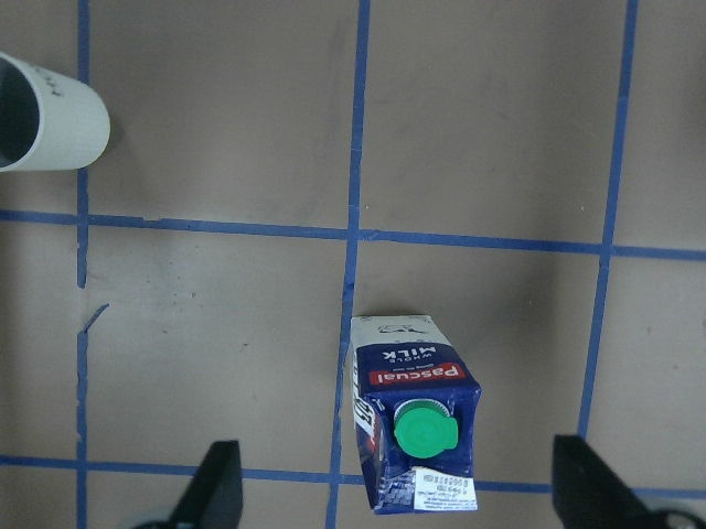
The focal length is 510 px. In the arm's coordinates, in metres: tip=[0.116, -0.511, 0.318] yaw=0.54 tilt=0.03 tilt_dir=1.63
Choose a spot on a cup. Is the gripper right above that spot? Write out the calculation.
Cup: at (55, 121)
Where the gripper would land: (365, 303)
Gap right in the image ≈ -0.222 m
Gap up in the image ≈ 0.149 m
Image right, in the arm's axes = (cos(yaw), sin(yaw)) = (cos(0.54), sin(0.54)) = (0.858, 0.514)
Image up, in the arm's axes = (-sin(yaw), cos(yaw)) = (-0.514, 0.858)
Move = gap right · image right + gap up · image up = -0.222 · (0.858, 0.514) + 0.149 · (-0.514, 0.858) = (-0.267, 0.014) m
New position = tip + move = (0.116, -0.511) + (-0.267, 0.014) = (-0.151, -0.497) m
Distance to move = √((-0.267)² + 0.014²) = 0.267 m
Lined up (within 0.02 m)? 0.267 ≥ 0.02, so no
